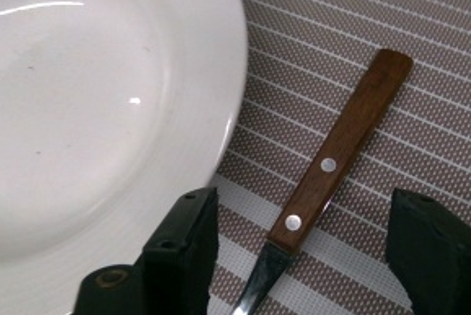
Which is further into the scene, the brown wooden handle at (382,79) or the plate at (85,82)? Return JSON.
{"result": "plate"}
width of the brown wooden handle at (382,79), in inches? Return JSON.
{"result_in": 0.6}
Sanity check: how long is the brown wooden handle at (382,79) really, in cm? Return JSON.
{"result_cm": 9.7}
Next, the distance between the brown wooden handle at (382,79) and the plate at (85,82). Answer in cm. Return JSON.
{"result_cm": 14.4}
